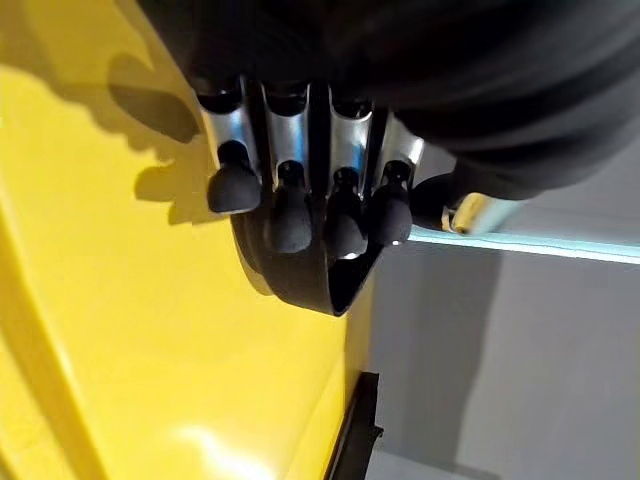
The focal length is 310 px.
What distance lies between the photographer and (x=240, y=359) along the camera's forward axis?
188 millimetres

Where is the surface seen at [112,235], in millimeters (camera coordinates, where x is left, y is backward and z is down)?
(71, -105, -8)

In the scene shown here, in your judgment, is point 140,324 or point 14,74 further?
point 140,324

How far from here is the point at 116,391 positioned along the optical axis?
0.115m

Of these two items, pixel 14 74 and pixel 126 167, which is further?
pixel 126 167

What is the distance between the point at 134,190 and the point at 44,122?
0.030 m

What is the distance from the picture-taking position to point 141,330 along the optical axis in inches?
4.77

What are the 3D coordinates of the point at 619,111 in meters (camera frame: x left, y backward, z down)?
(-0.058, -0.062, -0.029)

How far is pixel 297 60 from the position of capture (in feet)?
0.204

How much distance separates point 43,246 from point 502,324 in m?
0.829

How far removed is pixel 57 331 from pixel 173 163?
69mm

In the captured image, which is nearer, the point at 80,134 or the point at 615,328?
the point at 80,134

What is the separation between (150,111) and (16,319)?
0.076 meters

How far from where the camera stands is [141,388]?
0.125m

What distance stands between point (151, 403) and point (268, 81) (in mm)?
131

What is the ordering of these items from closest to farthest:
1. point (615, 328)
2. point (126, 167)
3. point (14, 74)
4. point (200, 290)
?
1. point (14, 74)
2. point (126, 167)
3. point (200, 290)
4. point (615, 328)

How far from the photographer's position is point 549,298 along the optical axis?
2.261 ft

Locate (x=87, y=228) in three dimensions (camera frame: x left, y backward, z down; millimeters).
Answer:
(74, -98, -9)

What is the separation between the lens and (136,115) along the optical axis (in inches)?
4.20

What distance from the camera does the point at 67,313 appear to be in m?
0.097

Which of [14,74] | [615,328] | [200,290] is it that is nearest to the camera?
[14,74]

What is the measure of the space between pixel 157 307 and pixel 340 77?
0.110 meters

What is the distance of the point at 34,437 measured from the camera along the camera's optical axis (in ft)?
0.311
